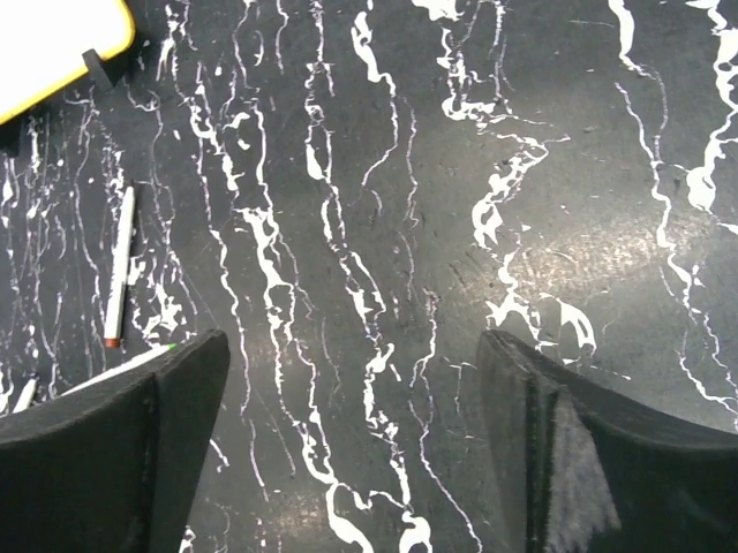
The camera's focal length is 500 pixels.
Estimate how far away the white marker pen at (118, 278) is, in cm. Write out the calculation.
Actual size ≈ 13.0 cm
Edges: (111, 347), (128, 186)
Size in the image = √((128 - 111)² + (347 - 186)²) = 162 px
Distance from the camera = focal length · actual size / size in the image = 500 · 13.0 / 162 = 40.1 cm
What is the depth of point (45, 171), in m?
0.46
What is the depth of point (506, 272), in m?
0.28
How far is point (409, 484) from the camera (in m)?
0.29
